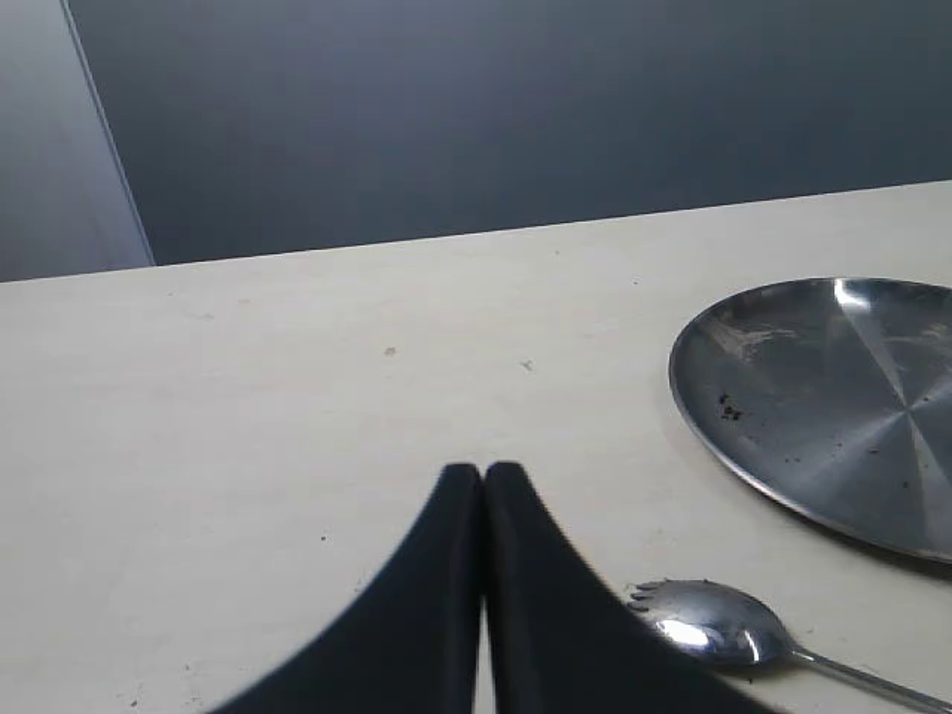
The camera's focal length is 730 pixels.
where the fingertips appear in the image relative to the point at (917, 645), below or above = above
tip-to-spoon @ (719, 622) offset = right: 99 millimeters; down: 148 millimeters; forward: 139 millimeters
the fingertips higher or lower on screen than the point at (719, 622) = higher
